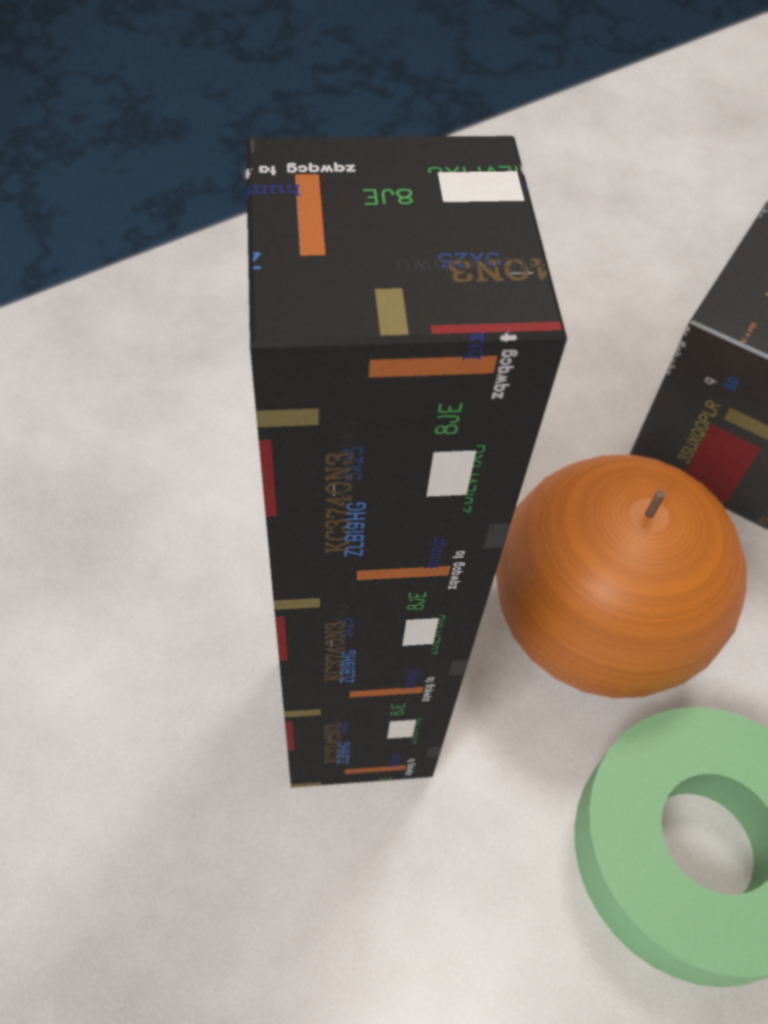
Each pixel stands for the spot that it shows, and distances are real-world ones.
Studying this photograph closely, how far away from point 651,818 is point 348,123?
1709 mm

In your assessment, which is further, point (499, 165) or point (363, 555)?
point (363, 555)

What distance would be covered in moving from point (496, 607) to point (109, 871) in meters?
0.140

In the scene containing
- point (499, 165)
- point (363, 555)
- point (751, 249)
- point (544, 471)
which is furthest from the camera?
point (544, 471)

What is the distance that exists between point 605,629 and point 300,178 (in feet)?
0.509

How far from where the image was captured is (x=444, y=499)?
15.6 centimetres

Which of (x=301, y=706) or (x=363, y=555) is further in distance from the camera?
(x=301, y=706)

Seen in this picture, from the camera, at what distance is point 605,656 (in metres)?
0.256

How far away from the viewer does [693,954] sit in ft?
0.791

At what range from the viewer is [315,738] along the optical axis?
244 mm

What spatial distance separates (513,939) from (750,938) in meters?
0.061

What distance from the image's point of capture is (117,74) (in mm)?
1808

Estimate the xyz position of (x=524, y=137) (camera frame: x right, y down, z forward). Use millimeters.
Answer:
(66, -176, 451)

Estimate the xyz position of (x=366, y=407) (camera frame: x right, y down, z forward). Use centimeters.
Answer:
(-0.2, -1.5, 13.4)

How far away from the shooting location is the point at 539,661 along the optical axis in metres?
0.276

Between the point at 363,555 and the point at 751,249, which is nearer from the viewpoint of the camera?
the point at 363,555

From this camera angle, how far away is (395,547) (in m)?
0.168

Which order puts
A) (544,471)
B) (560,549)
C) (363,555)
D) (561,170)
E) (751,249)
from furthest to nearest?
(561,170) → (544,471) → (751,249) → (560,549) → (363,555)

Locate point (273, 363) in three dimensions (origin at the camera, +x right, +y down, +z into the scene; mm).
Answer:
(-14, -19, 125)

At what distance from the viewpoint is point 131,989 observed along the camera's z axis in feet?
0.811

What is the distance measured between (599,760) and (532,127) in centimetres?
30.7

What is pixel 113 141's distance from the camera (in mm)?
1700

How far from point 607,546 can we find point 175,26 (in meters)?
1.976
